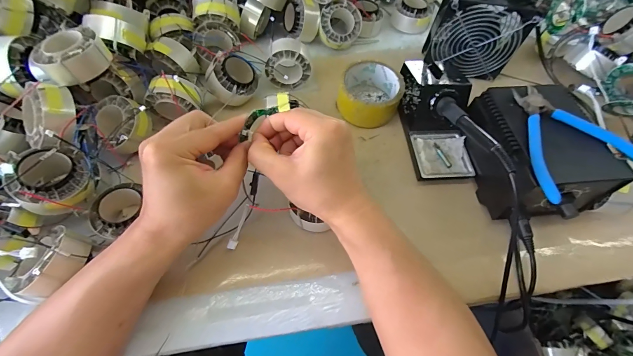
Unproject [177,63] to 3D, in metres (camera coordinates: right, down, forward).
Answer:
(-0.186, -0.153, 0.411)

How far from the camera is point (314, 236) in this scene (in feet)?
1.240

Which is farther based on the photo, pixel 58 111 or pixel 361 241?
pixel 58 111

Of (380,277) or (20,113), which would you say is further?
(20,113)

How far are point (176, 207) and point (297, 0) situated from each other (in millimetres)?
381

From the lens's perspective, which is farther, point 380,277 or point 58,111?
point 58,111

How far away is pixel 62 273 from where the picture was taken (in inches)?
11.04

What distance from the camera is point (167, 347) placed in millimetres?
301

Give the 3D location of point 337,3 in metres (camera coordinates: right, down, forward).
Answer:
(0.032, -0.270, 0.477)

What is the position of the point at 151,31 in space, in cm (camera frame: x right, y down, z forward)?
(-23.2, -20.6, 43.3)

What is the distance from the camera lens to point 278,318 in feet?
1.037

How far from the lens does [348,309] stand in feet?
1.046

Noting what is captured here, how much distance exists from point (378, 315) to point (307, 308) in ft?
0.250

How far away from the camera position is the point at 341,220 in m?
0.268

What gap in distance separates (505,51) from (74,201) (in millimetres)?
564

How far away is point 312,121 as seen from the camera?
27.2cm

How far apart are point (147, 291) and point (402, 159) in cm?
32.0

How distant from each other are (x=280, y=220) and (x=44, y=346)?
8.85 inches

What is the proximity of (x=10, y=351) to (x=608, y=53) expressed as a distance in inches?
30.16

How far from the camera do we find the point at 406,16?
1.734ft

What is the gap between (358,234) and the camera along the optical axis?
267 millimetres

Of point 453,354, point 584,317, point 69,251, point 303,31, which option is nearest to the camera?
point 453,354

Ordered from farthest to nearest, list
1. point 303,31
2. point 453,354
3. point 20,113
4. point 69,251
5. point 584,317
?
point 584,317 → point 303,31 → point 20,113 → point 69,251 → point 453,354
